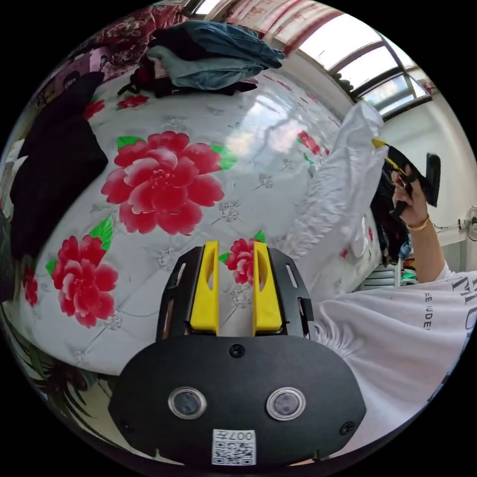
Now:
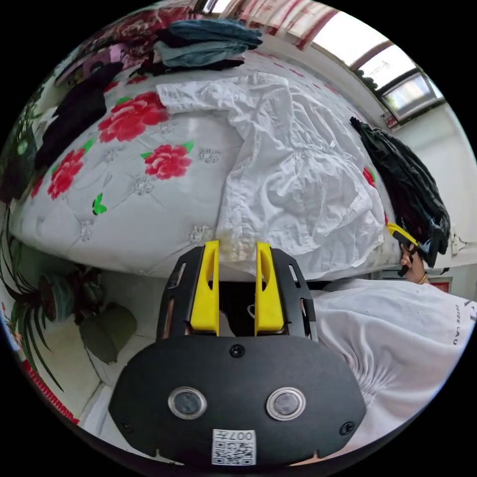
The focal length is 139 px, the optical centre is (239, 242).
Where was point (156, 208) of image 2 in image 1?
hidden
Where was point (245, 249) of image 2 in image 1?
hidden
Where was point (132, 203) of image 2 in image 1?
[238, 316]
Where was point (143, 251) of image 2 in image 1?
hidden
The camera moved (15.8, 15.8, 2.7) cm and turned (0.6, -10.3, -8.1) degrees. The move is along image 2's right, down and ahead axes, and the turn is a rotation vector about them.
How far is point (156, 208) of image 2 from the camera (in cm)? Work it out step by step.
In image 1: hidden, so can't triangulate
Depth ≈ 15.9 cm
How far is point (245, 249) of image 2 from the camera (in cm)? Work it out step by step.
In image 1: hidden, so can't triangulate
Depth ≈ 17.7 cm
